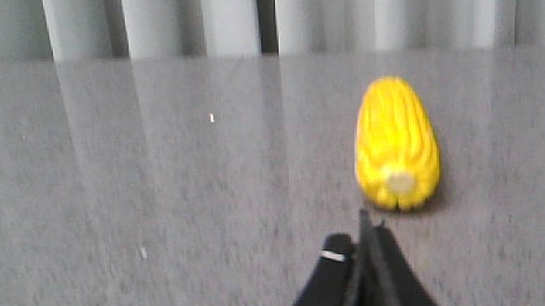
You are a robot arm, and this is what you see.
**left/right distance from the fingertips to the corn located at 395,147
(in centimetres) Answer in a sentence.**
Taken left-right from the claw, the corn located at 395,147 is located 2.1 cm to the right.

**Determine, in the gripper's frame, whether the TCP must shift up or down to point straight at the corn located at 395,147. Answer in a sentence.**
In the tool frame, pointing straight at the corn located at 395,147 requires the gripper to move down.

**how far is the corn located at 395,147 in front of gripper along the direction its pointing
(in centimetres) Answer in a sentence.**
Measured along the approach axis, the fingertips are short of the corn located at 395,147 by 23.1 cm.

